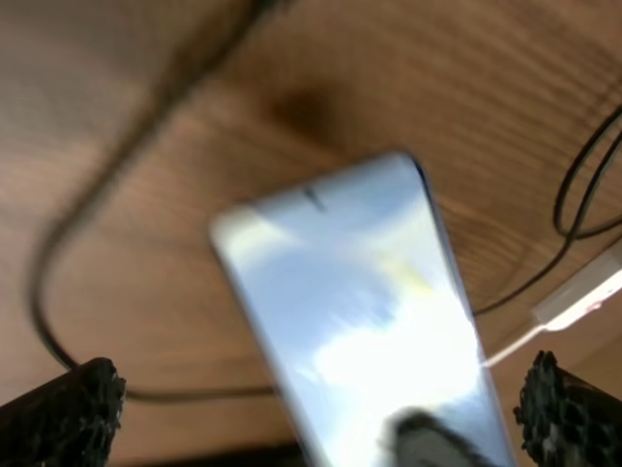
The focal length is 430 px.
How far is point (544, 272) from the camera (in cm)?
40.3
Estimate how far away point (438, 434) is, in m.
0.17
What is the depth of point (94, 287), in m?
0.21
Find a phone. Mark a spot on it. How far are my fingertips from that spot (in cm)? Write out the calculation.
Where the fingertips would meet: at (324, 382), depth ≈ 9.5 cm
Phone: at (335, 251), depth ≈ 14.4 cm
Ahead = object depth - fingertip depth = 14.4 - 9.5 = 4.9 cm
Right of the fingertips ≈ 0.3 cm
Down from the fingertips ≈ -2.7 cm
Distance = √(ahead² + right² + down²) = √(4.9² + 0.3² + (-2.7)²) = 5.6 cm
